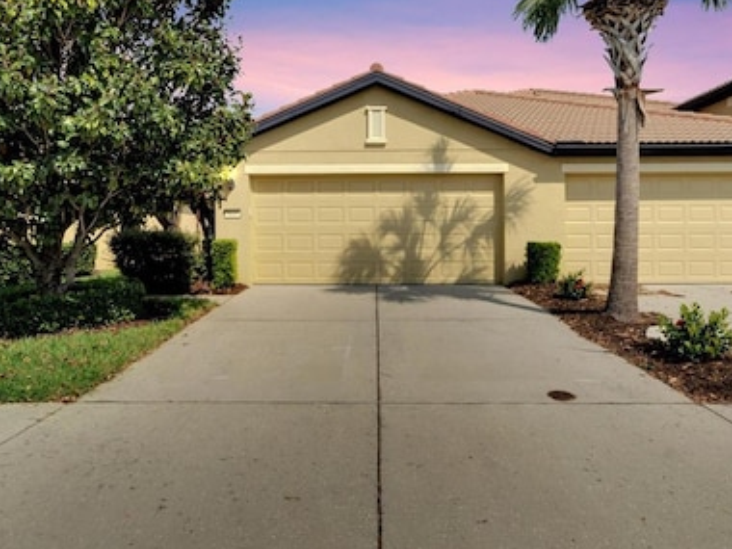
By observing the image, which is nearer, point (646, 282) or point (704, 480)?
point (704, 480)

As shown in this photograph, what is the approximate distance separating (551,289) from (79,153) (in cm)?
880

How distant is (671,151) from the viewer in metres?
12.3

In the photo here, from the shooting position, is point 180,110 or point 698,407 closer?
point 698,407

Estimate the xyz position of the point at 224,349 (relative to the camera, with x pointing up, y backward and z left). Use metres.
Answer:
(-0.92, -6.98, 1.77)

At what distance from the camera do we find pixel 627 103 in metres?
8.04

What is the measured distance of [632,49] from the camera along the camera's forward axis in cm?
796

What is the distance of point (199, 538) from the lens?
9.77 ft

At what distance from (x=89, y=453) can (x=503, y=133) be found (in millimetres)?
10702

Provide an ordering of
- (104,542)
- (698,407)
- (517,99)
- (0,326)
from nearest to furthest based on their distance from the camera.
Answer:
1. (104,542)
2. (698,407)
3. (0,326)
4. (517,99)

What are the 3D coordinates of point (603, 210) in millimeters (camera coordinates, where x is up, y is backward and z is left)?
(1498, -12660, -5520)

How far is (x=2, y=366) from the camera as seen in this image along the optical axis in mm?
5950

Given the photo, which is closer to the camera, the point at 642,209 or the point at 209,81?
the point at 209,81

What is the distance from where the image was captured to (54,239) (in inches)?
301

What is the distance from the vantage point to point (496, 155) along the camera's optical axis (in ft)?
41.0

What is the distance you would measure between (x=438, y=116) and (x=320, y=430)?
9650 millimetres

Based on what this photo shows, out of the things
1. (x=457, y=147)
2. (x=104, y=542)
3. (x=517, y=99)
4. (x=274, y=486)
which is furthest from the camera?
(x=517, y=99)

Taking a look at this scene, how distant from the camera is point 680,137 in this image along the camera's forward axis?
12337 mm

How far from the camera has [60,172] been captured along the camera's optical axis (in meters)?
6.38

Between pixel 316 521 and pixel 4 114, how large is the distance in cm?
615

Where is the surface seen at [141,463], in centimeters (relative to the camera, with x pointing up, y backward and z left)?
(-127, -384, 152)

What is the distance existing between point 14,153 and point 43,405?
153 inches

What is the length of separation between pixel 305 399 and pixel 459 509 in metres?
2.14
